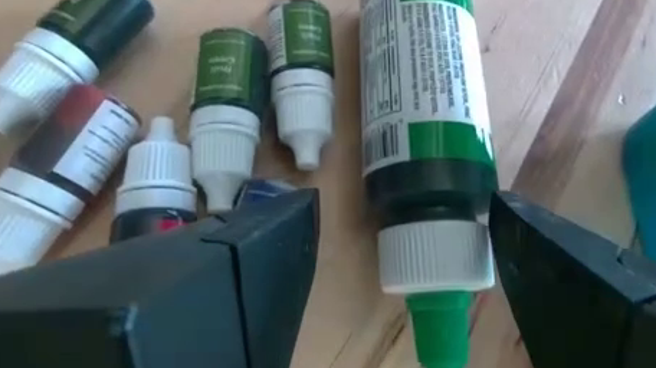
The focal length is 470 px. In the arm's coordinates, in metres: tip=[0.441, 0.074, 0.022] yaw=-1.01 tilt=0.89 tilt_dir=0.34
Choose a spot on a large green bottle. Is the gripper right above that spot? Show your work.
Large green bottle: pixel (426, 115)
Going straight down, the gripper lands at: (412, 206)
Gap right in the picture ≈ 0.002 m
Gap up in the picture ≈ 0.021 m
Picture right, in the arm's axes = (cos(yaw), sin(yaw)) = (cos(-1.01), sin(-1.01)) = (0.532, -0.847)
Picture up, in the arm's axes = (-sin(yaw), cos(yaw)) = (0.847, 0.532)
Move = gap right × picture right + gap up × picture up = 0.002 × (0.532, -0.847) + 0.021 × (0.847, 0.532) = (0.019, 0.009) m
Goal = tip + move = (0.441, 0.074) + (0.019, 0.009) = (0.460, 0.083) m
Distance to move = √(0.019² + 0.009²) = 0.021 m
Lined up (within 0.02 m)? 0.021 ≥ 0.02, so no
